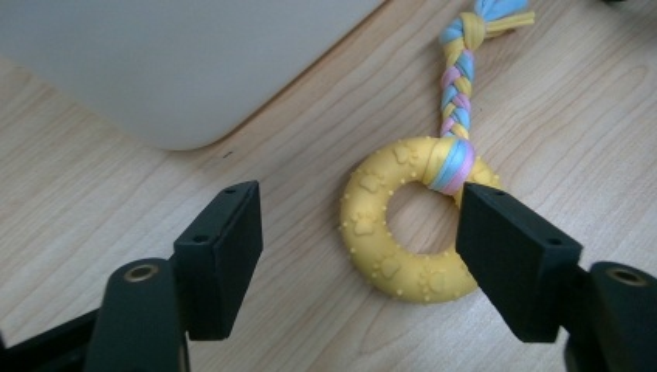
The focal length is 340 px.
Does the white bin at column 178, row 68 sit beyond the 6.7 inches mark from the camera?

No

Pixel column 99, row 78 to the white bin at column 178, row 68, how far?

0.9 inches

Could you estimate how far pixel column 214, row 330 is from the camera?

2.9 inches

